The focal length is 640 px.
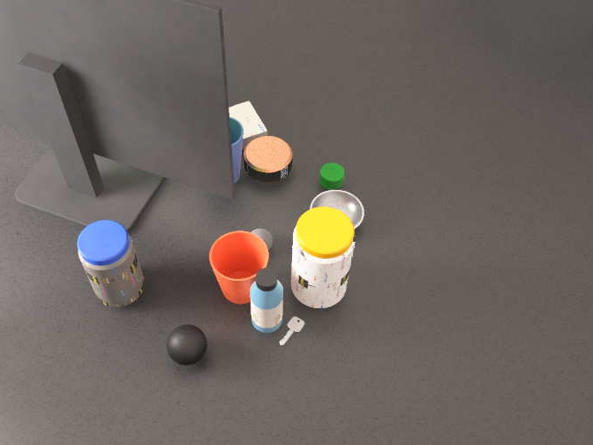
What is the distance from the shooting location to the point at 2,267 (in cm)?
99.5

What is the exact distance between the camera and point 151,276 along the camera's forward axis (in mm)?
994

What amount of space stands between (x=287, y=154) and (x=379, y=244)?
0.731 ft

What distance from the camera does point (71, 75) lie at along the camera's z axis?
0.88 m

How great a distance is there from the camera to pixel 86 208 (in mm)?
1054

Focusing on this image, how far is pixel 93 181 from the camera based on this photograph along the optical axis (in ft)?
3.41

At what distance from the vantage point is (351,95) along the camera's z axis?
1.25m

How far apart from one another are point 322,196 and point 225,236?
211 mm

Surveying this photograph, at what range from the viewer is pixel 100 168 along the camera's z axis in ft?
3.63

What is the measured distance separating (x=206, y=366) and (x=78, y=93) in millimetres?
431

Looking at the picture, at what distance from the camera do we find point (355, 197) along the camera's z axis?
1067mm

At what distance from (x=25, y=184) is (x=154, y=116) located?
0.34 meters

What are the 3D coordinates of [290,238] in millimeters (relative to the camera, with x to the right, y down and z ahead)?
(-9, 27, 1045)

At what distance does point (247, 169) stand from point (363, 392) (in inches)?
16.90

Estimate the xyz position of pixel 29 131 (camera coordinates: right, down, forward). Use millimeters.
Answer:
(-436, -149, 1034)

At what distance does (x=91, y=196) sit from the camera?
1.07 meters

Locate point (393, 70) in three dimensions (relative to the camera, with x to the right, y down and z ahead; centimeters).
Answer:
(19.4, -30.6, 129.5)
